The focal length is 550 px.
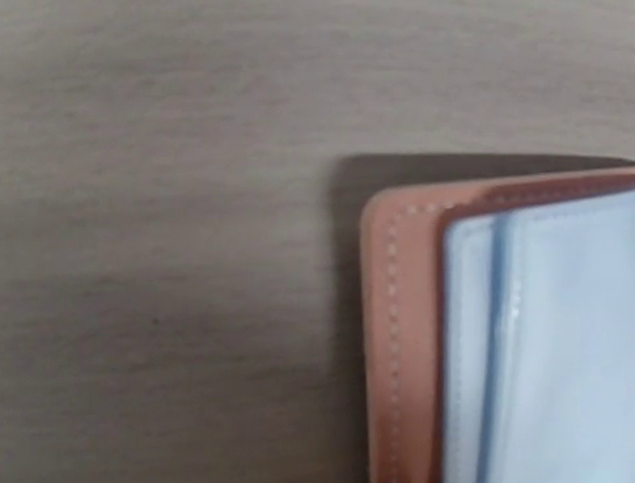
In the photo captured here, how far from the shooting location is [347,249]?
0.082 meters

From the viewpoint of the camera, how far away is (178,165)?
74mm

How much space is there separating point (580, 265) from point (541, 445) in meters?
0.033

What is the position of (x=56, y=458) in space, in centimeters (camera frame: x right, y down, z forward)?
(-4.3, 3.4, 7.5)

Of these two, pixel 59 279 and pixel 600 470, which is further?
pixel 600 470

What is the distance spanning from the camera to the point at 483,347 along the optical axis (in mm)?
81

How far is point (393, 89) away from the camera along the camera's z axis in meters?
0.080

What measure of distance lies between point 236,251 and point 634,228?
68 mm

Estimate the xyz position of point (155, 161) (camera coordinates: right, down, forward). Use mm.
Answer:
(-23, -11, 73)

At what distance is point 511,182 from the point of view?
0.274 ft

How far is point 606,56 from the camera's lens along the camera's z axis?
89mm

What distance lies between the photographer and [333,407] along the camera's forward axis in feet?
0.280

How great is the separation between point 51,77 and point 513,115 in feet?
0.238

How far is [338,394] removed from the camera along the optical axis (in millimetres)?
85
